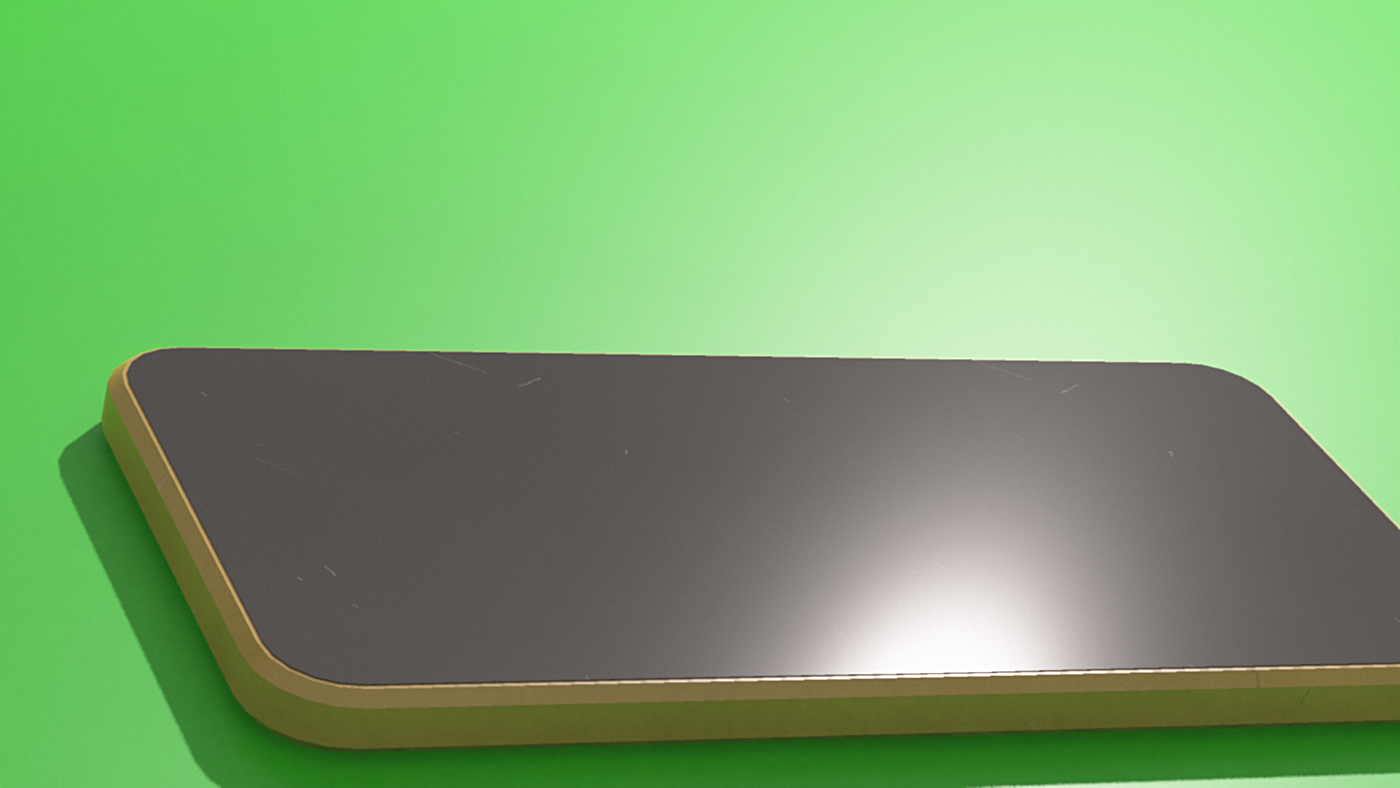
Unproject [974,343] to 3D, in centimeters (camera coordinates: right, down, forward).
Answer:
(3.7, -0.7, 55.6)

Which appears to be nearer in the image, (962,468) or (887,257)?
(962,468)

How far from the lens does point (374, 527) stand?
460 mm

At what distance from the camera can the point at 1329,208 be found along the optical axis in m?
0.63

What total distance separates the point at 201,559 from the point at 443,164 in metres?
0.13

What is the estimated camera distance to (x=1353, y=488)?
52.3cm

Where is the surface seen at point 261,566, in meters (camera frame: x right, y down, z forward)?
(-0.047, 0.019, 0.447)

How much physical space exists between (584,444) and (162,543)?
56 millimetres

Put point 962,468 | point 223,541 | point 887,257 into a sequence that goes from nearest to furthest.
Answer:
point 223,541 → point 962,468 → point 887,257

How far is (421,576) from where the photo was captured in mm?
452

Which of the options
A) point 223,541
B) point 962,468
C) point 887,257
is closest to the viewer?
point 223,541

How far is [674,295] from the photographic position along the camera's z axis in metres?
0.55

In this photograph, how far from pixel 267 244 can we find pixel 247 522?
89mm

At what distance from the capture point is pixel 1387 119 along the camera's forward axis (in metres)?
0.67

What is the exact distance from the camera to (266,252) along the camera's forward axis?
21.03 inches

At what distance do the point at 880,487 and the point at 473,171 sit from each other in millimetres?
102

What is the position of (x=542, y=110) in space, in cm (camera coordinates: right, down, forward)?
(-2.3, -4.1, 59.5)

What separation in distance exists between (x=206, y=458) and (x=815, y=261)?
12.9 centimetres

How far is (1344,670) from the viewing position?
0.48 meters

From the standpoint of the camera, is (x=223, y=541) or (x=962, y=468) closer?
(x=223, y=541)

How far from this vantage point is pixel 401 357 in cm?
49.8

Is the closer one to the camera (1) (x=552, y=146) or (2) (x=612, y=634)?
(2) (x=612, y=634)

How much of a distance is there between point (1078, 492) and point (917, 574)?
0.118 ft
